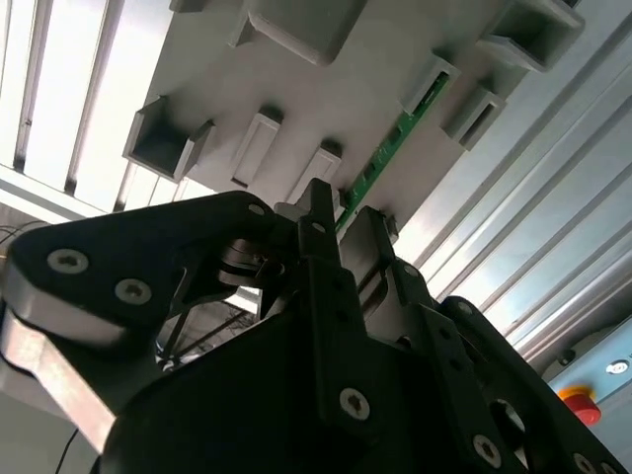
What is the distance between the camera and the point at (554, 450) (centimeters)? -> About 8.3 centimeters.
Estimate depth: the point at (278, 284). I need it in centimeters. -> About 11.4 centimeters.
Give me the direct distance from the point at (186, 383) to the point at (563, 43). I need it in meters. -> About 0.238 meters.
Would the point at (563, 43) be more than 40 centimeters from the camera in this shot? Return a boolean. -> False
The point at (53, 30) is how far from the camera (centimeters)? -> About 24.9 centimeters.
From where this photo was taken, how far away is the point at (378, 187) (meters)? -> About 0.289 meters.
